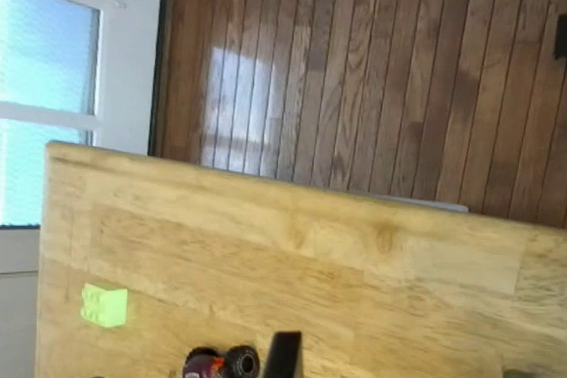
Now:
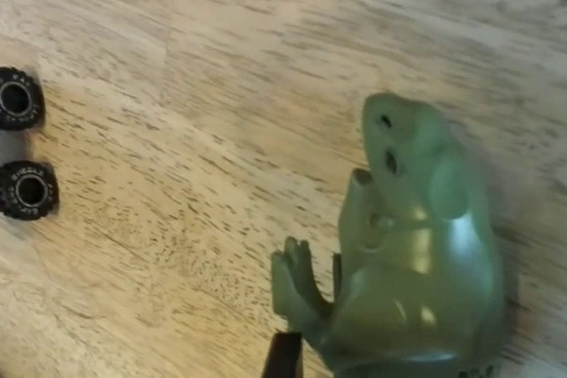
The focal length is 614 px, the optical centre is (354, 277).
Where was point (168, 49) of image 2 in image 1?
[356, 333]
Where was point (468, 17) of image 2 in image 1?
[543, 323]
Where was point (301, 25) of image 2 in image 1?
[444, 323]
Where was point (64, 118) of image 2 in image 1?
hidden
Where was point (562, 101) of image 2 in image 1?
out of view
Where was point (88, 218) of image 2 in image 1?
out of view
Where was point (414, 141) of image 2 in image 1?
out of view
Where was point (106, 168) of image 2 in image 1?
out of view
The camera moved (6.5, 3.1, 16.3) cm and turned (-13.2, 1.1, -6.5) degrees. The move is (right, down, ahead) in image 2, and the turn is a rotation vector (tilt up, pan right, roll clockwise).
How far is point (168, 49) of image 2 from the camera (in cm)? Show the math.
Same point in image 1: (356, 333)
Lens distortion: small
Without the rotation = (356, 333) rotated by (13.2, -1.1, 6.5) degrees = (346, 190)
Shift in x = 346 - 168 = 178 px
Pixels from centre = 346 - 354 = -8 px
Depth = (focal length * move right - pixels from centre * move ahead) / shift = (614 * 6.5 - (-8) * 16.3) / 178 = (3991 - (-130.4)) / 178 = 4121.4 / 178 = 23.2 cm
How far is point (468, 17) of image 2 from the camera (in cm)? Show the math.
Same point in image 1: (543, 323)
Lens distortion: small
Without the rotation = (543, 323) rotated by (13.2, -1.1, 6.5) degrees = (533, 202)
Shift in y = 202 - 17 = 185 px
Pixels from centre = 202 - 277 = -75 px
Depth = (focal length * move down - pixels from centre * move ahead) / shift = (614 * 3.1 - (-75) * 16.3) / 185 = (1903.4 - (-1222.5)) / 185 = 3125.9 / 185 = 16.9 cm
